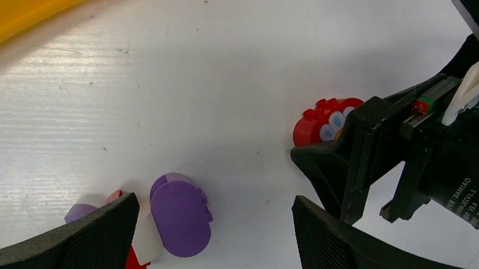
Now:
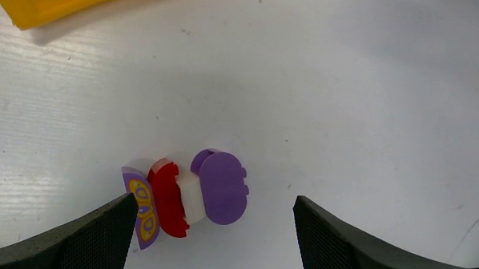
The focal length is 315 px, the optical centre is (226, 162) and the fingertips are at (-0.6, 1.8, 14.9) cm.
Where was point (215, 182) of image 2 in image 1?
[170, 213]
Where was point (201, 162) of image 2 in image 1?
[153, 193]
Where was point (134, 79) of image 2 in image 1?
[73, 111]
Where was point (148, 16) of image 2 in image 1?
[78, 40]
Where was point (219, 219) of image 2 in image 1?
[182, 252]
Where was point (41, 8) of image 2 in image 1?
out of view
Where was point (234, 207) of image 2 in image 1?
[196, 238]
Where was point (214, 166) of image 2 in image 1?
[166, 197]
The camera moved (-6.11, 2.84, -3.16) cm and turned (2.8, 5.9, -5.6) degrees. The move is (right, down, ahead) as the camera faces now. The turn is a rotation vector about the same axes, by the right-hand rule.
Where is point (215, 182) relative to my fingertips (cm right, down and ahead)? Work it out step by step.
Match in image 1: (170, 213)
Lens distortion: small
Corrected for the turn = (170, 213) rotated by (-2.8, -5.9, 5.6) degrees = (129, 223)
Parallax in x = 129 − 215 = -86 px
Pixels from centre = 129 − 226 = -97 px
Depth = (focal length × move right − pixels from centre × move ahead) ÷ parallax = (315 × (-6.11) − (-97) × (-3.16)) ÷ (-86) = (-1924.65 − 306.52) ÷ (-86) = -2231.17 ÷ (-86) = 25.9 cm
Right of the camera = (x − centre x) × depth ÷ focal length = (215 − 226) × 25.9 ÷ 315 = -0.9 cm
Down from the camera = (y − centre y) × depth ÷ focal length = (182 − 162) × 25.9 ÷ 315 = 1.6 cm
From the fingertips = (right, down, depth) − fingertips = (-0.9, 1.6, 25.9) − (-0.6, 1.8, 14.9) = (-0.3, -0.2, 11.0) cm
Between the fingers? no
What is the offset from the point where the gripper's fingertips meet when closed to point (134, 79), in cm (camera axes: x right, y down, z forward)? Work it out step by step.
Match in image 1: (73, 111)
Lens distortion: small
Corrected for the turn = (73, 111) rotated by (-2.8, -5.9, 5.6) degrees = (38, 107)
Parallax in x = 38 − 134 = -96 px
Pixels from centre = 38 − 226 = -188 px
Depth = (focal length × move right − pixels from centre × move ahead) ÷ parallax = (315 × (-6.11) − (-188) × (-3.16)) ÷ (-96) = (-1924.65 − 594.08) ÷ (-96) = -2518.73 ÷ (-96) = 26.2 cm
Right of the camera = (x − centre x) × depth ÷ focal length = (134 − 226) × 26.2 ÷ 315 = -7.7 cm
Down from the camera = (y − centre y) × depth ÷ focal length = (79 − 162) × 26.2 ÷ 315 = -6.9 cm
From the fingertips = (right, down, depth) − fingertips = (-7.7, -6.9, 26.2) − (-0.6, 1.8, 14.9) = (-7.1, -8.7, 11.3) cm
Between the fingers? no
